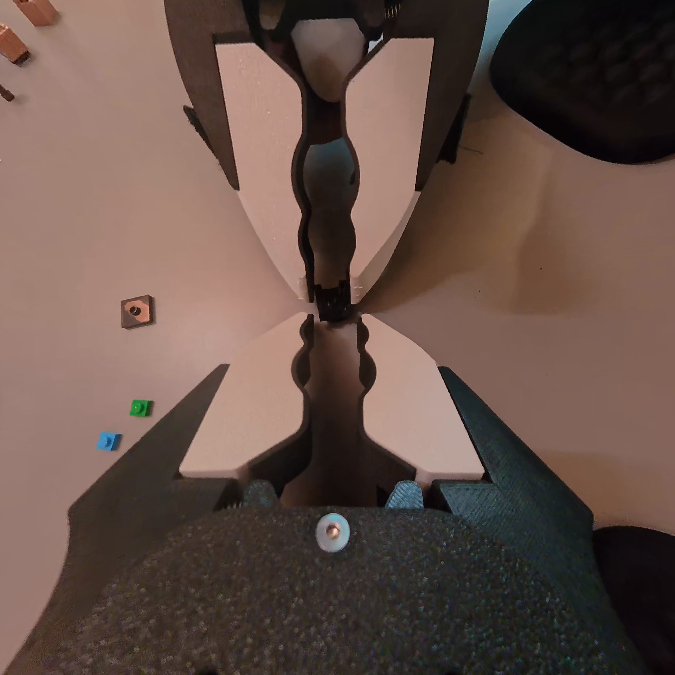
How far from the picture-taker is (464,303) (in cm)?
14.7

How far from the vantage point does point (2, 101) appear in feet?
0.69

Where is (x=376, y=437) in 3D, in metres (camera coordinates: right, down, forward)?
(0.010, 0.025, 0.070)

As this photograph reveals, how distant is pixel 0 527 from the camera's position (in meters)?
0.14

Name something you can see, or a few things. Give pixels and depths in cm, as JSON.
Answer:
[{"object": "plain pale desk", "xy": [547, 365], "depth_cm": 13.6}, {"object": "black chair seat", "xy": [591, 73], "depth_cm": 15.4}]

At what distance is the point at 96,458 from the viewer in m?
0.14

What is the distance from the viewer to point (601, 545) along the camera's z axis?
110 millimetres

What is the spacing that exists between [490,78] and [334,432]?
0.24 meters

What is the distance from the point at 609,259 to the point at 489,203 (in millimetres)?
67

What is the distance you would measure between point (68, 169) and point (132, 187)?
0.05 metres

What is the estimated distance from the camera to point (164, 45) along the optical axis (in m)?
0.21

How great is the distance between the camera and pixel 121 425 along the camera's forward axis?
14.4 cm

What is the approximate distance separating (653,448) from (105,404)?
0.26 metres

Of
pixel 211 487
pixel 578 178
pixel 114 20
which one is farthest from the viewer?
pixel 114 20

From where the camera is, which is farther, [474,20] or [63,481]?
[63,481]

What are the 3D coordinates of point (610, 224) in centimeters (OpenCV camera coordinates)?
(14.5, -6.0, 15.0)

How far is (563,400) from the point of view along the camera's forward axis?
0.13m

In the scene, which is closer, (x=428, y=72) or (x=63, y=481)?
(x=428, y=72)
